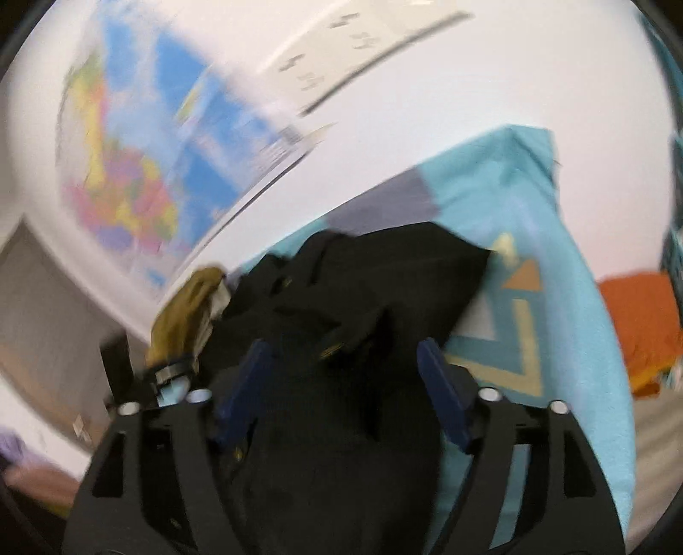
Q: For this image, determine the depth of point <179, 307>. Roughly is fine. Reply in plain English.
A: The estimated depth of point <179, 307> from the camera is 0.48 metres.
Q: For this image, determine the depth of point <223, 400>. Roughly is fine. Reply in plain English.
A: The estimated depth of point <223, 400> from the camera is 0.07 metres.
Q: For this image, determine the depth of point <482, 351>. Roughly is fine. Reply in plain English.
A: The estimated depth of point <482, 351> from the camera is 0.16 metres.
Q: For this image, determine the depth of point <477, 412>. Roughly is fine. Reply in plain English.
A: The estimated depth of point <477, 412> from the camera is 0.07 metres.
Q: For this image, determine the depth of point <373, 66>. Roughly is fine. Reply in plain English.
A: The estimated depth of point <373, 66> from the camera is 0.25 metres.
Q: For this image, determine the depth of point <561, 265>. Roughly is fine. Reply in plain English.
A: The estimated depth of point <561, 265> from the camera is 0.14 metres.
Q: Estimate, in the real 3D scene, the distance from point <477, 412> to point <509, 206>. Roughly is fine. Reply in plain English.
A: The actual distance between point <477, 412> and point <509, 206> is close to 0.21 metres.
